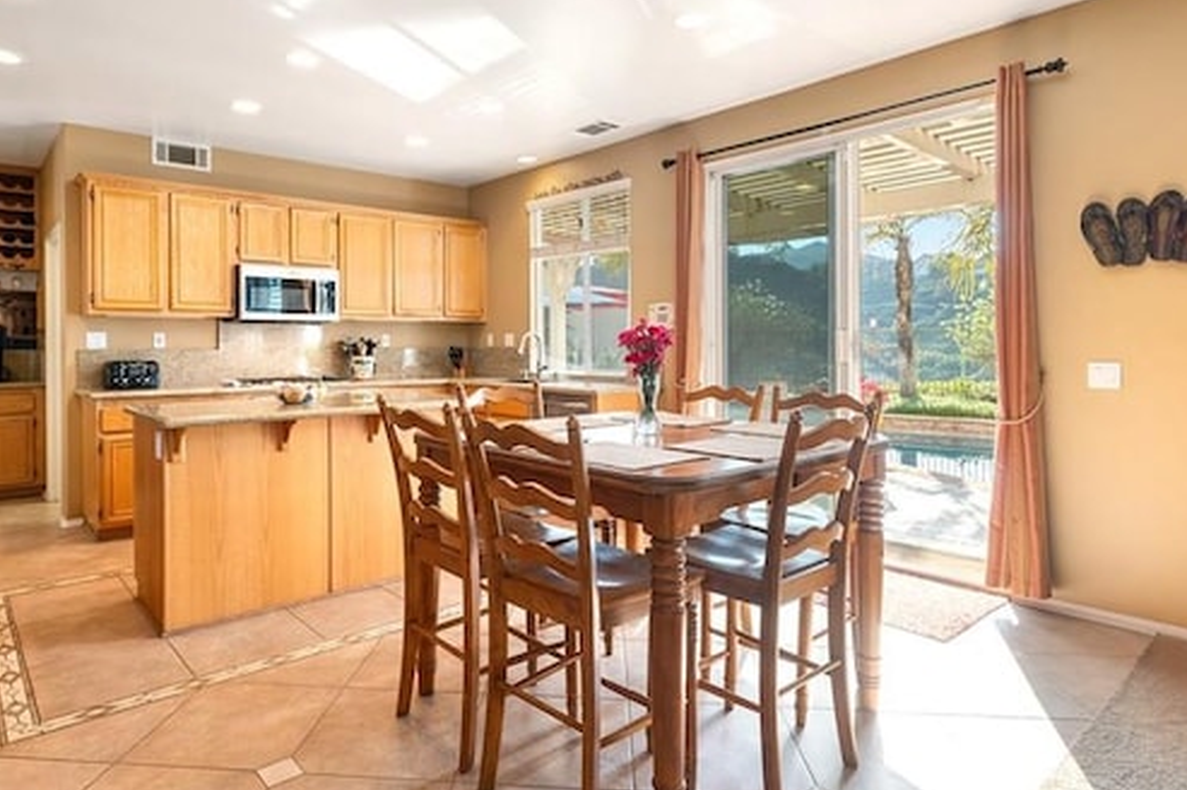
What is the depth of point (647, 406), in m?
2.52
